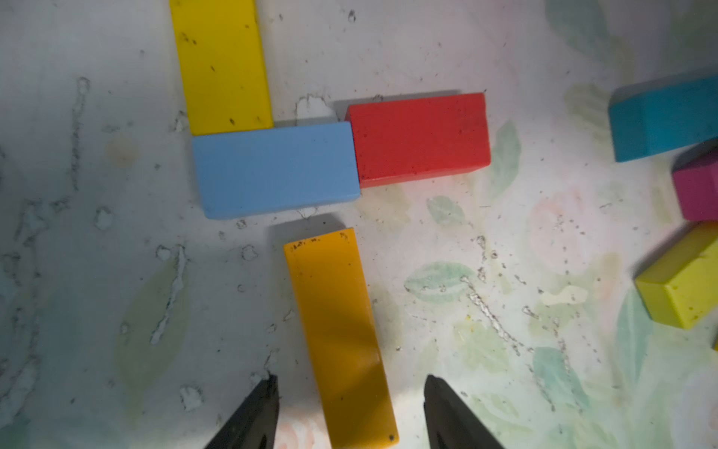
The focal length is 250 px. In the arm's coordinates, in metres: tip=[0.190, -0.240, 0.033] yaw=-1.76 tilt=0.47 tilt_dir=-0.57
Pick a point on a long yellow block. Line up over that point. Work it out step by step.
Long yellow block: pixel (221, 66)
Where the gripper would land: (352, 375)
Offset right in the image ≈ -0.046 m
Offset up in the image ≈ 0.107 m
Image right, in the arm's axes = (cos(yaw), sin(yaw)) = (cos(-1.76), sin(-1.76)) = (-0.188, -0.982)
Image up, in the arm's axes = (-sin(yaw), cos(yaw)) = (0.982, -0.188)
Move = offset right × image right + offset up × image up = -0.046 × (-0.188, -0.982) + 0.107 × (0.982, -0.188) = (0.114, 0.025) m
New position = tip + move = (0.190, -0.240) + (0.114, 0.025) = (0.304, -0.215) m
Length of the move = √(0.114² + 0.025²) = 0.117 m
Lined up before moving (within 0.02 m)? 0.117 ≥ 0.02, so no
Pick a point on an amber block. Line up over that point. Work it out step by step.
Amber block: pixel (338, 330)
Where the gripper would land: (352, 375)
Offset right in the image ≈ -0.005 m
Offset up in the image ≈ 0.016 m
Image right, in the arm's axes = (cos(yaw), sin(yaw)) = (cos(-1.76), sin(-1.76)) = (-0.188, -0.982)
Image up, in the arm's axes = (-sin(yaw), cos(yaw)) = (0.982, -0.188)
Move = offset right × image right + offset up × image up = -0.005 × (-0.188, -0.982) + 0.016 × (0.982, -0.188) = (0.017, 0.002) m
New position = tip + move = (0.190, -0.240) + (0.017, 0.002) = (0.207, -0.238) m
Length of the move = √(0.017² + 0.002²) = 0.017 m
Lined up before moving (within 0.02 m)? 0.017 < 0.02, so yes
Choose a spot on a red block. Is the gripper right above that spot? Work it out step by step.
Red block: pixel (421, 138)
Where the gripper would land: (352, 375)
Offset right in the image ≈ 0.029 m
Offset up in the image ≈ 0.086 m
Image right, in the arm's axes = (cos(yaw), sin(yaw)) = (cos(-1.76), sin(-1.76)) = (-0.188, -0.982)
Image up, in the arm's axes = (-sin(yaw), cos(yaw)) = (0.982, -0.188)
Move = offset right × image right + offset up × image up = 0.029 × (-0.188, -0.982) + 0.086 × (0.982, -0.188) = (0.079, -0.045) m
New position = tip + move = (0.190, -0.240) + (0.079, -0.045) = (0.269, -0.285) m
Length of the move = √(0.079² + (-0.045)²) = 0.091 m
Lined up (within 0.02 m)? 0.091 ≥ 0.02, so no
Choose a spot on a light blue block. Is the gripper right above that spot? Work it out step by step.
Light blue block: pixel (275, 169)
Where the gripper would land: (352, 375)
Offset right in the image ≈ -0.028 m
Offset up in the image ≈ 0.073 m
Image right, in the arm's axes = (cos(yaw), sin(yaw)) = (cos(-1.76), sin(-1.76)) = (-0.188, -0.982)
Image up, in the arm's axes = (-sin(yaw), cos(yaw)) = (0.982, -0.188)
Move = offset right × image right + offset up × image up = -0.028 × (-0.188, -0.982) + 0.073 × (0.982, -0.188) = (0.077, 0.014) m
New position = tip + move = (0.190, -0.240) + (0.077, 0.014) = (0.267, -0.226) m
Length of the move = √(0.077² + 0.014²) = 0.078 m
Lined up (within 0.02 m)? 0.078 ≥ 0.02, so no
